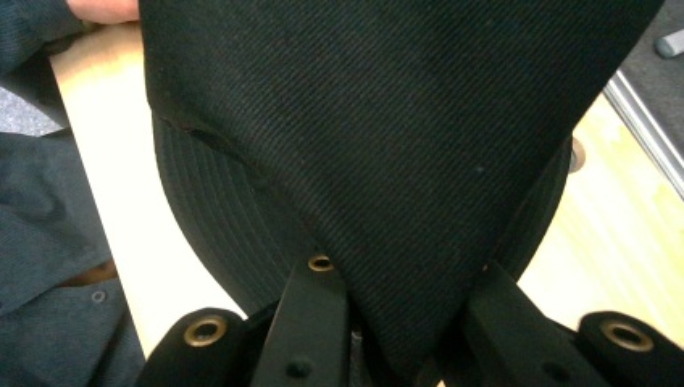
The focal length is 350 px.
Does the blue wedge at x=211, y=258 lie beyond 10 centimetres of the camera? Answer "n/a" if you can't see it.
n/a
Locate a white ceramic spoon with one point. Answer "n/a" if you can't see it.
n/a
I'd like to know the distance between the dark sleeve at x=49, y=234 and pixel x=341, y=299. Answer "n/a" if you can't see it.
45.2 centimetres.
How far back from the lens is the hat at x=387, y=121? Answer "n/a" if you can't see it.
6.7 centimetres.
